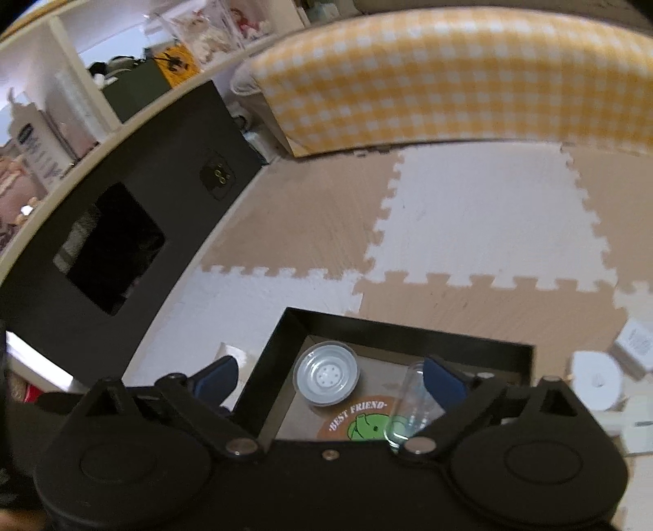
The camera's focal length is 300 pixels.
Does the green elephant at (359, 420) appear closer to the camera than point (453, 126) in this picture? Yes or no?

Yes

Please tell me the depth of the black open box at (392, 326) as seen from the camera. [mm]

211 millimetres

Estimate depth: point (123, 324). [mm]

386 millimetres

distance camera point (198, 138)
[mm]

477 millimetres

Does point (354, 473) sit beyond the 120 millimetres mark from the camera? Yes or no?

No

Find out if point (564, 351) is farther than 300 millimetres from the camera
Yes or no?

No

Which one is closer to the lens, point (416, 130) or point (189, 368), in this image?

Point (189, 368)

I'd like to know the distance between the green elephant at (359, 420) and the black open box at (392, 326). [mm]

85 millimetres

